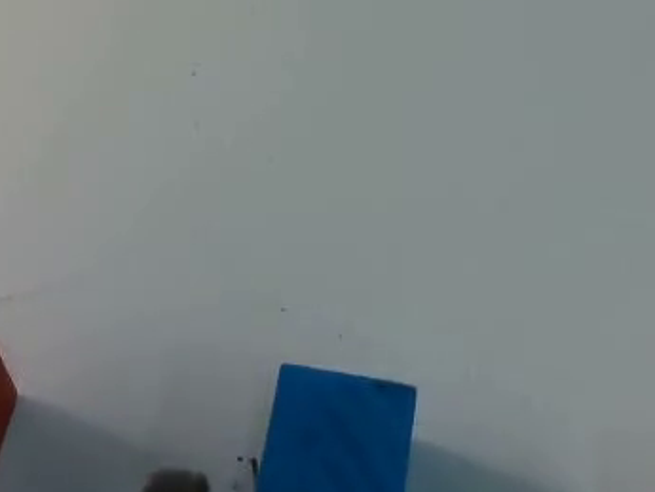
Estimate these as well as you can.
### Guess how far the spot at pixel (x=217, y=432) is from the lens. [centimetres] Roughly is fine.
Roughly 45 cm.

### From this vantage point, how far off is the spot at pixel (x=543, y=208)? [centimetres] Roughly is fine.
Roughly 51 cm.

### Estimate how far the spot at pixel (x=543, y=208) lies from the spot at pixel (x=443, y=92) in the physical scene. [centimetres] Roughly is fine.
Roughly 7 cm.

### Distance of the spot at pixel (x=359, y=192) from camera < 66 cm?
Yes.

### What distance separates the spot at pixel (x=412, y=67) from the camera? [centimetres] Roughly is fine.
Roughly 55 cm.

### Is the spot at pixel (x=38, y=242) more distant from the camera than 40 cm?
Yes.

